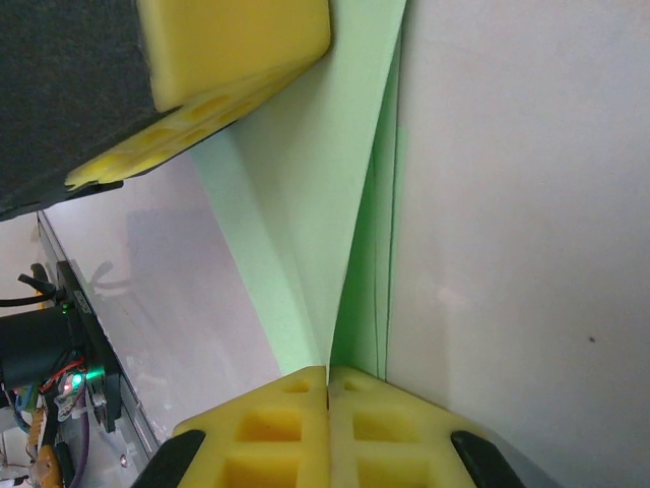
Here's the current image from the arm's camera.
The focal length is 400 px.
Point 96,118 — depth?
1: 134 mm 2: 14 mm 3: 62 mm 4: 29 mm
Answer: 3
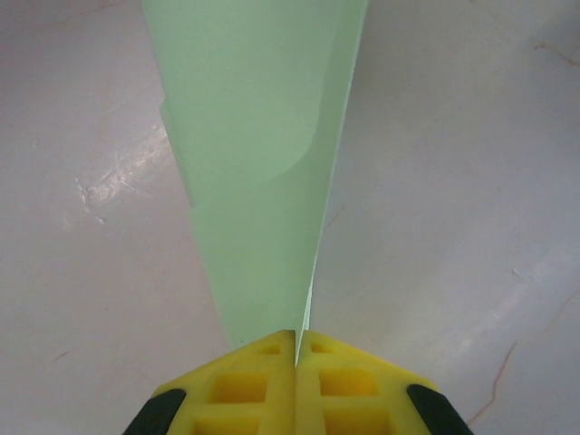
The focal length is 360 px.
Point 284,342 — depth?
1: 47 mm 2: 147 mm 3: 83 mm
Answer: 3
